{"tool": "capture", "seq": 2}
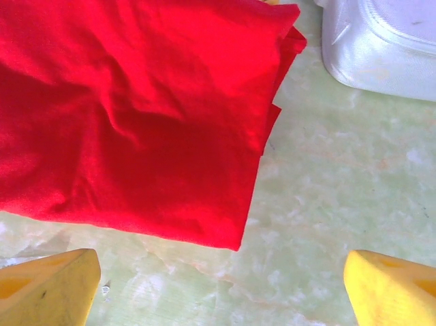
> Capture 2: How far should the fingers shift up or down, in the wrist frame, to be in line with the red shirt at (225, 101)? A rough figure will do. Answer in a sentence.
You need 1 centimeter up.
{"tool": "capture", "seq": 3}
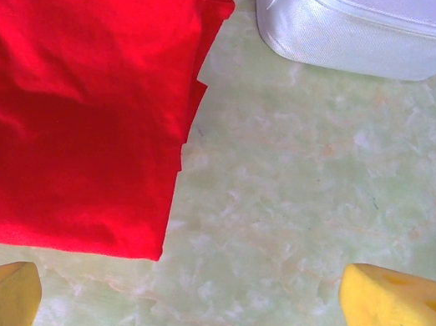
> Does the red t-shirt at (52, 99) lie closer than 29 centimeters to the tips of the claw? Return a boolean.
True
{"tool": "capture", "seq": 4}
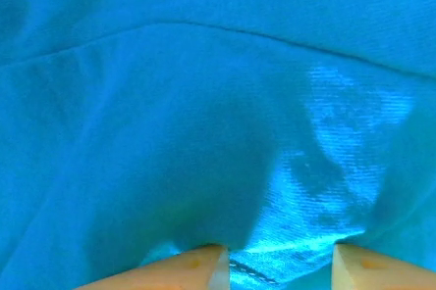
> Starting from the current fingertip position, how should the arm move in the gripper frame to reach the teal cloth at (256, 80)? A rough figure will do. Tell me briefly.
1 centimeter left, 4 centimeters up and 1 centimeter forward.
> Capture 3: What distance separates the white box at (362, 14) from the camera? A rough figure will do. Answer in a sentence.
It's about 26 centimeters away.
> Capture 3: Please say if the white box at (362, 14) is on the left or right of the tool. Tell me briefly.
Right, I think.
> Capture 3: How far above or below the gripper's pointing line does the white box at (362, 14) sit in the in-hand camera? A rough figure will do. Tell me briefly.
5 centimeters up in the tool frame.
